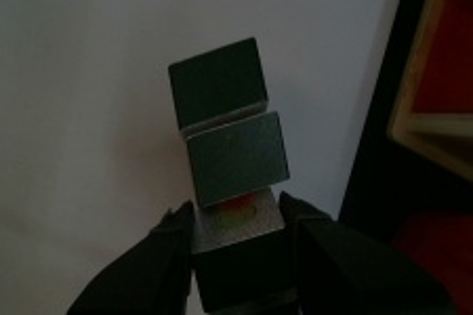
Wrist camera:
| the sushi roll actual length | 3.2 cm. |
